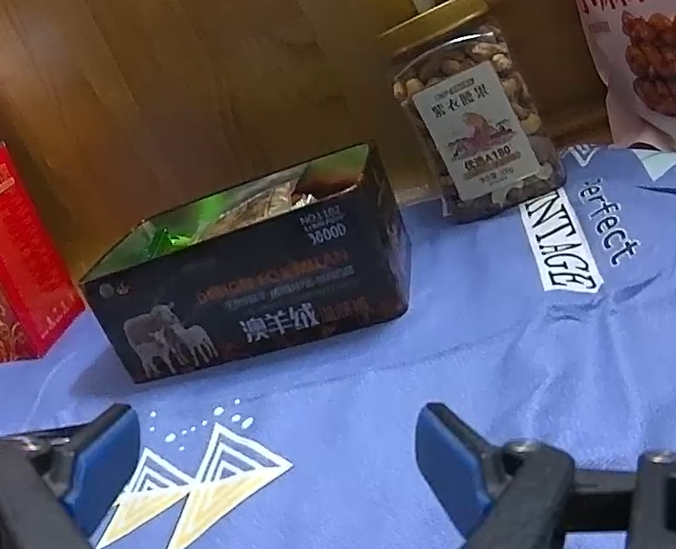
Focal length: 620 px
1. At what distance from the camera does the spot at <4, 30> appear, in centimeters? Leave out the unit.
52.6
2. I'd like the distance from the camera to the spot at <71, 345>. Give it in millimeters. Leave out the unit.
517
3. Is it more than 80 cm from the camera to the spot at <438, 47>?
No.
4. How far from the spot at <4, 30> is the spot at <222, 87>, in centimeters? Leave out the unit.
23.6
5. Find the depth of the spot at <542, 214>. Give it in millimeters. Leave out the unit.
408
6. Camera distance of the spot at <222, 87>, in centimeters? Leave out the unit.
53.8
